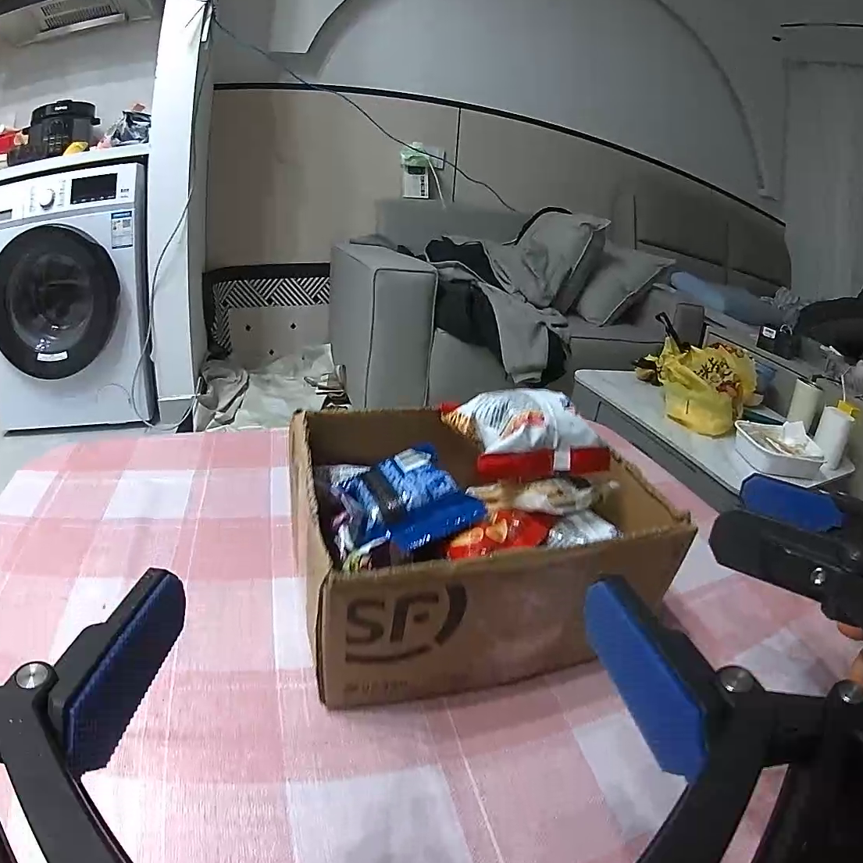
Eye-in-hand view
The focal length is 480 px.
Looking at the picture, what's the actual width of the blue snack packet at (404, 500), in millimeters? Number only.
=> 58
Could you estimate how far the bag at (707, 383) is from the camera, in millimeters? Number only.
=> 823
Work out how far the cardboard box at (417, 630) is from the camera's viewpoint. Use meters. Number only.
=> 0.198
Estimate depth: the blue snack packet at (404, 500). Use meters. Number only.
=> 0.242
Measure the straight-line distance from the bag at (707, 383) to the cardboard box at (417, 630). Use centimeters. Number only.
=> 92.8
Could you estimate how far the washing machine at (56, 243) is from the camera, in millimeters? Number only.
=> 1121
